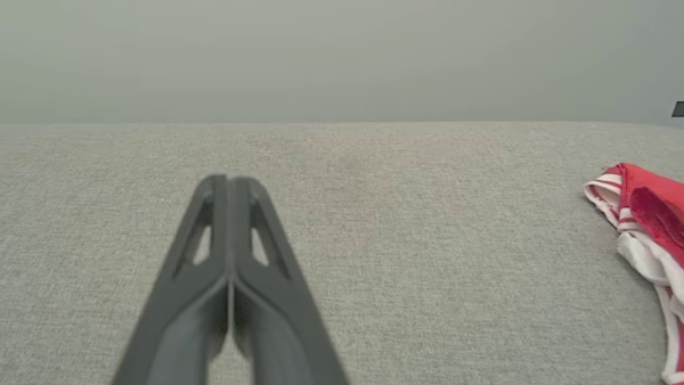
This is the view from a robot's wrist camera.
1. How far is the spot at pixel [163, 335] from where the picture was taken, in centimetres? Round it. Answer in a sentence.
I'd estimate 7 cm.
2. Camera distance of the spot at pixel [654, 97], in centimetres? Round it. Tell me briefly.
Depth: 72 cm.
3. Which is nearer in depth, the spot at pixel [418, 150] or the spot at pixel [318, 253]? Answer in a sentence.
The spot at pixel [318, 253] is in front.
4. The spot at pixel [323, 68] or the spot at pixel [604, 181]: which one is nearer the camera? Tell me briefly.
The spot at pixel [604, 181].
